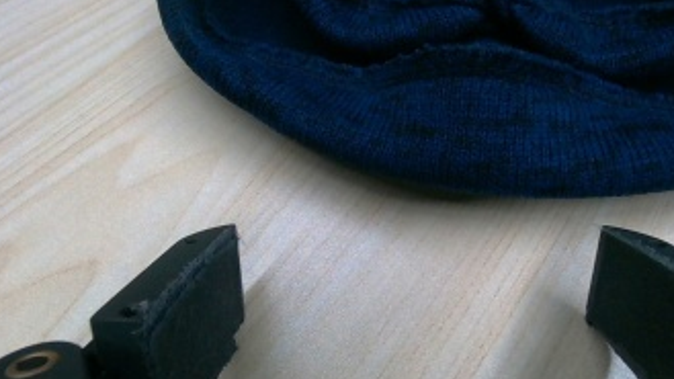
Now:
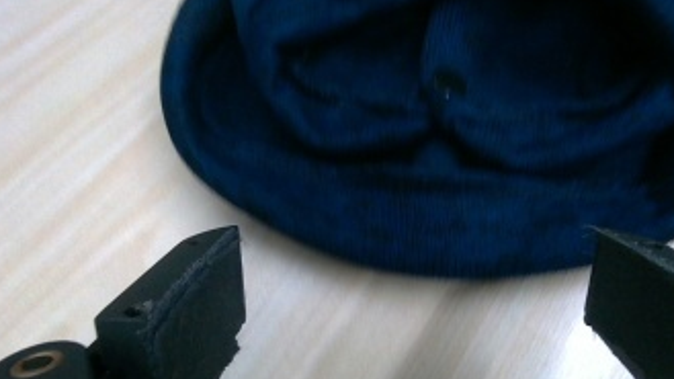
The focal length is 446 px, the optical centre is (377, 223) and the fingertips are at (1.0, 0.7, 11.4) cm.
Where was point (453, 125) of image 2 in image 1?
[512, 6]
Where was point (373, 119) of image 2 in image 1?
[411, 11]
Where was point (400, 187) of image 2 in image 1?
[446, 75]
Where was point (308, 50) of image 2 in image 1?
out of view
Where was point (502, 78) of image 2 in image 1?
out of view
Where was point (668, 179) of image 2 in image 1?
out of view
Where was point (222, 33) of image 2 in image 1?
out of view
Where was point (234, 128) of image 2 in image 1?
[242, 26]
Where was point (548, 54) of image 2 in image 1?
out of view
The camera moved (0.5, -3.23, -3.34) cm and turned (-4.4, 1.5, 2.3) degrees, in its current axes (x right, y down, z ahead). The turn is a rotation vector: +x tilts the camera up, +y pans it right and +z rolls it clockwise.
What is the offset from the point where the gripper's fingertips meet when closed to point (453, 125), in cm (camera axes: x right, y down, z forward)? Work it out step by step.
Match in image 1: (512, 6)
Lens distortion: small
With the camera's turn undone = (512, 6) rotated by (4.4, -1.5, -2.3) degrees = (495, -42)
Parallax in y = -42 − 125 = -167 px
Pixels from centre = -42 − 223 = -265 px
Depth = (focal length × move down − pixels from centre × move ahead) ÷ parallax = (446 × (-3.23) − (-265) × (-3.34)) ÷ (-167) = (-1440.58 − 885.1) ÷ (-167) = -2325.68 ÷ (-167) = 13.9 cm
Right of the camera = (x − centre x) × depth ÷ focal length = (453 − 377) × 13.9 ÷ 446 = 2.4 cm
Down from the camera = (y − centre y) × depth ÷ focal length = (125 − 223) × 13.9 ÷ 446 = -3.1 cm
Offset = (right, down, depth) − fingertips = (2.4, -3.1, 13.9) − (1.0, 0.7, 11.4) = (1.4, -3.8, 2.5) cm
Between the fingers? no
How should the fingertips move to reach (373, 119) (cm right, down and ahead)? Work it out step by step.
Match in image 1: (411, 11)
Lens distortion: small
With the camera's turn undone = (411, 11) rotated by (4.4, -1.5, -2.3) degrees = (391, -33)
Parallax in y = -33 − 119 = -152 px
Pixels from centre = -33 − 223 = -256 px
Depth = (focal length × move down − pixels from centre × move ahead) ÷ parallax = (446 × (-3.23) − (-256) × (-3.34)) ÷ (-152) = (-1440.58 − 855.04) ÷ (-152) = -2295.62 ÷ (-152) = 15.1 cm
Right of the camera = (x − centre x) × depth ÷ focal length = (373 − 377) × 15.1 ÷ 446 = -0.1 cm
Down from the camera = (y − centre y) × depth ÷ focal length = (119 − 223) × 15.1 ÷ 446 = -3.5 cm
Offset = (right, down, depth) − fingertips = (-0.1, -3.5, 15.1) − (1.0, 0.7, 11.4) = (-1.1, -4.2, 3.7) cm
Between the fingers? no
